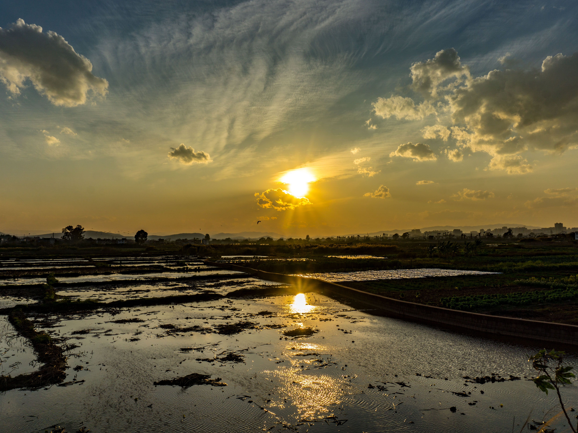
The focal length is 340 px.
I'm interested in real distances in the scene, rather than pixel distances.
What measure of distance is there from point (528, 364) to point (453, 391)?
4360 mm

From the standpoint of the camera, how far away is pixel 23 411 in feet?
30.7

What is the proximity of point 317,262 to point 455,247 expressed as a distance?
32.5m

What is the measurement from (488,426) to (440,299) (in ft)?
51.1

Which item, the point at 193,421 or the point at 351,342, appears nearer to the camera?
the point at 193,421

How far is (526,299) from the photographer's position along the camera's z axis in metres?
21.5

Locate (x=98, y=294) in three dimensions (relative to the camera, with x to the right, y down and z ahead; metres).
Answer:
(-16.44, 6.78, 29.59)

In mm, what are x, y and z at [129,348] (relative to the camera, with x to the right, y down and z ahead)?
(-6880, 5729, 14776)

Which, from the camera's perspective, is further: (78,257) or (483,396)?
(78,257)

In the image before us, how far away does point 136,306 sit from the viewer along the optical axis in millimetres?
25061

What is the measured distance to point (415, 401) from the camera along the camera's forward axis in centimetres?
965

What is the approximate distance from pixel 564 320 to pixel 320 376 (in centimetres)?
1345

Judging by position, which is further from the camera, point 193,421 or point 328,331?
point 328,331

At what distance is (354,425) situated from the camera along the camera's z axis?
27.8 ft

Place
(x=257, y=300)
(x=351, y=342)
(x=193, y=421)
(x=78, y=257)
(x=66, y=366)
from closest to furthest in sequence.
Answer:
(x=193, y=421)
(x=66, y=366)
(x=351, y=342)
(x=257, y=300)
(x=78, y=257)

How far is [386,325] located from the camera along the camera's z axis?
18831 mm

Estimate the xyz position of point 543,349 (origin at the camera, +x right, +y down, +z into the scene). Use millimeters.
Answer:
(2829, 1488, 3739)

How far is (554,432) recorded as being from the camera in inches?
313

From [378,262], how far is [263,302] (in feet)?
106

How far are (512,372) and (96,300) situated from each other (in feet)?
87.6

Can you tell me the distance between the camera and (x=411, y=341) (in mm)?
15666

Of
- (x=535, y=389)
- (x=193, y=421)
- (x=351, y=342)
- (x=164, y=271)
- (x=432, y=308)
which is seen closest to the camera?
(x=193, y=421)

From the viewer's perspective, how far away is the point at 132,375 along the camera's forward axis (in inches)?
464
